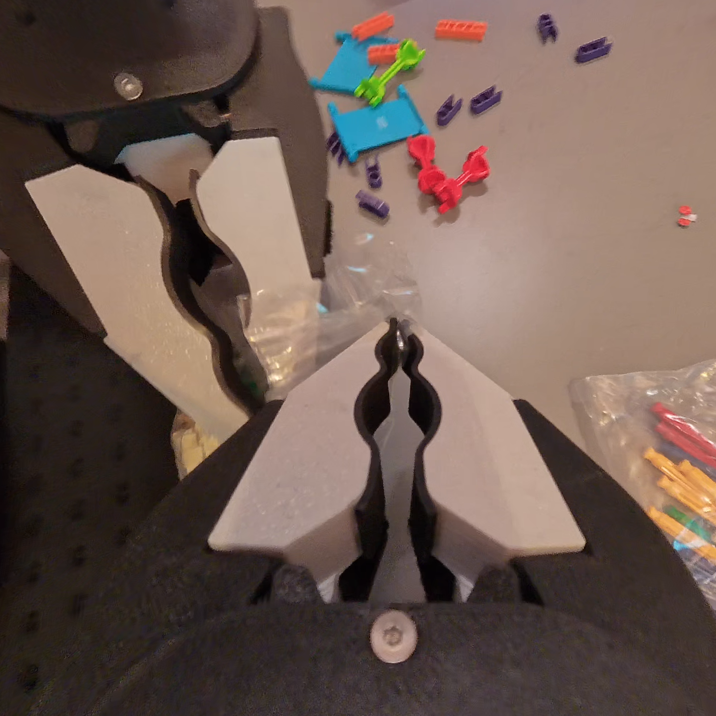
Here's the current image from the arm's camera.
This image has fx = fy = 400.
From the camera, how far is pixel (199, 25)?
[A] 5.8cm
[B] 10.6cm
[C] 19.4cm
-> B
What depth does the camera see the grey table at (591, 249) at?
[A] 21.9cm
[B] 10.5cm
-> A
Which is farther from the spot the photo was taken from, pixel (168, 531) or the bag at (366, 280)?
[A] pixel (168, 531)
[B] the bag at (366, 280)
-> B
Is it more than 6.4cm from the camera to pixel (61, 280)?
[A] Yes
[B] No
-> A
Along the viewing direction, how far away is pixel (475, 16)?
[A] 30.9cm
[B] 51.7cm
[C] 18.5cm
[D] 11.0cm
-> A
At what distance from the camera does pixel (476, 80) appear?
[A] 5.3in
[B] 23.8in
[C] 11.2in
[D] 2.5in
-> C
